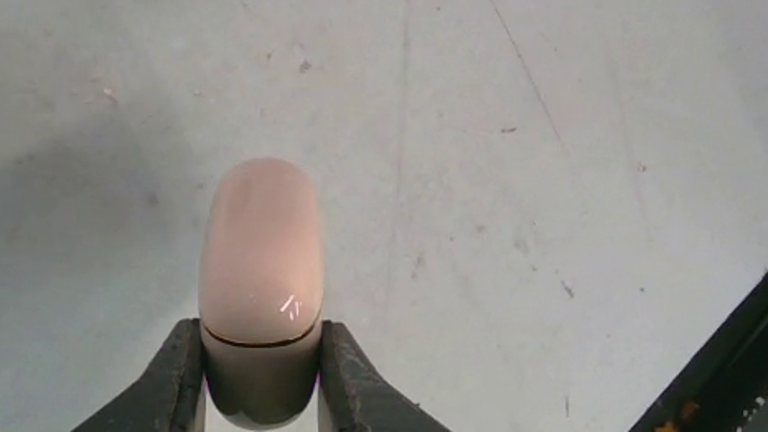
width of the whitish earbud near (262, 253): 2.2 centimeters.
